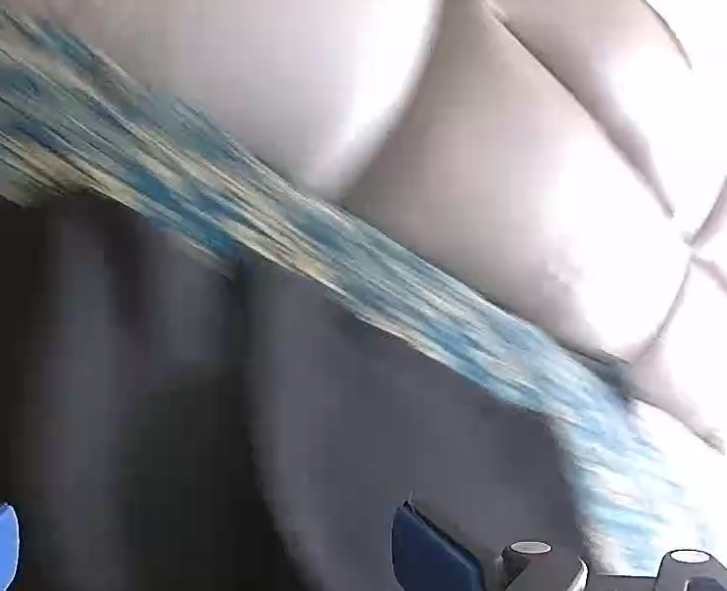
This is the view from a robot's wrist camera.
Could you check if the spot at pixel (x=534, y=119) is closer to the camera than 45 cm? Answer in JSON. Answer: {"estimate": false}
Could you check if the spot at pixel (x=316, y=229) is closer to the camera than 81 cm? Answer in JSON. Answer: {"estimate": true}
Could you check if the spot at pixel (x=383, y=480) is closer to the camera than 14 cm? Answer in JSON. Answer: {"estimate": false}
Could you check if the spot at pixel (x=359, y=287) is closer to the camera than 30 cm? Answer in JSON. Answer: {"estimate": false}
Could you check if the spot at pixel (x=146, y=489) is closer to the camera than 10 cm? Answer in JSON. Answer: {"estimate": false}
